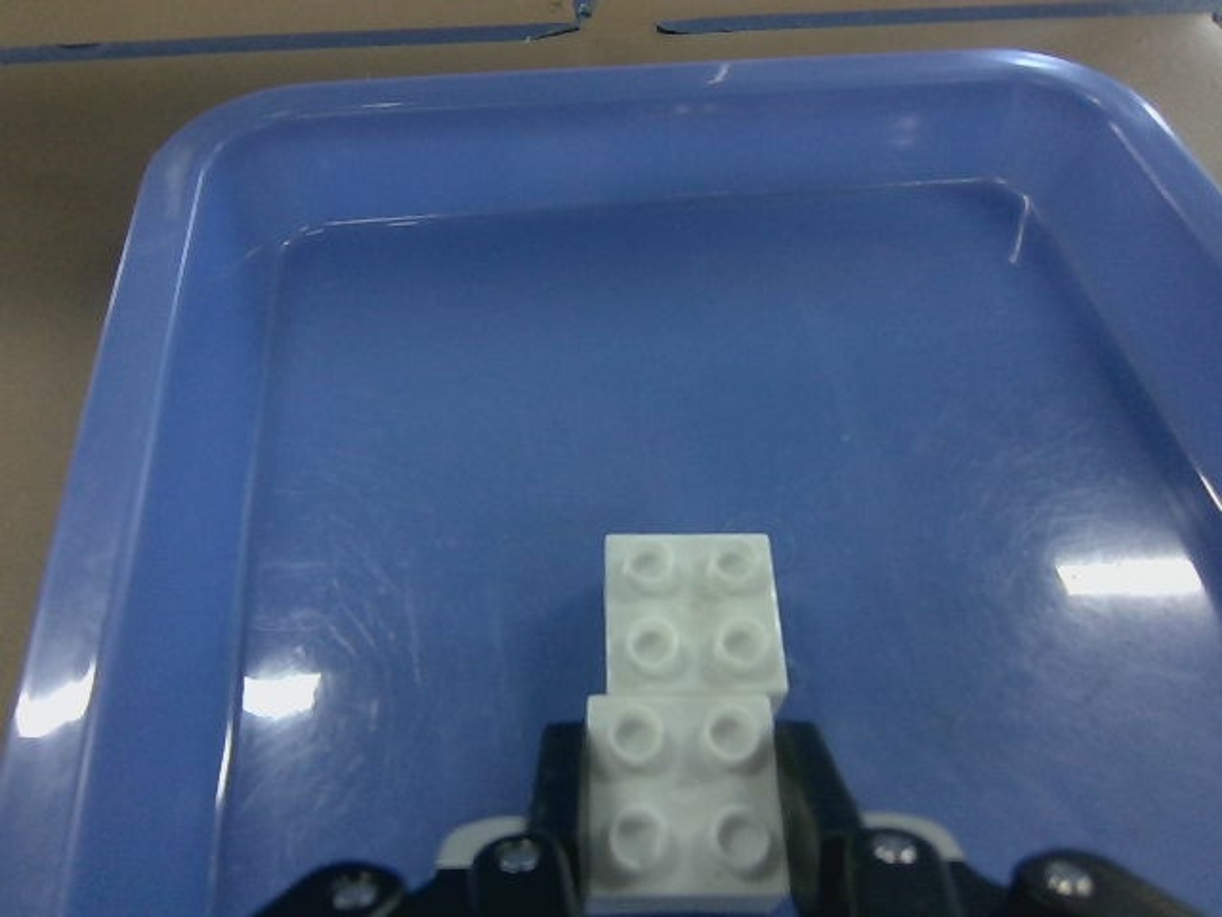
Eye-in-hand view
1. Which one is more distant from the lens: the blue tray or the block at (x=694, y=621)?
the blue tray
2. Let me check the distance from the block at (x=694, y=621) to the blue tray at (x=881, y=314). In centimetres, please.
11.5 centimeters
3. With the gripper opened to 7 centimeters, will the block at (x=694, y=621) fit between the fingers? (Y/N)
Y
